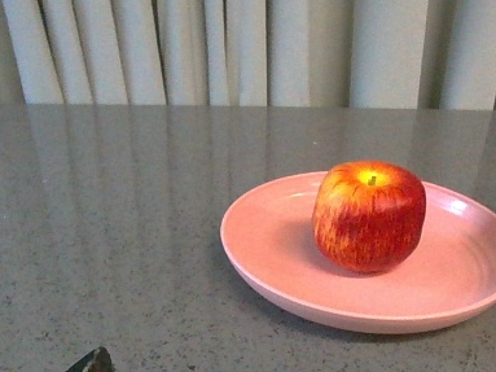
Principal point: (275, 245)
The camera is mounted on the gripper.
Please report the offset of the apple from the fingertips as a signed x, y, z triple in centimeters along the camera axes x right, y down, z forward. 4.6, -4.4, 19.8
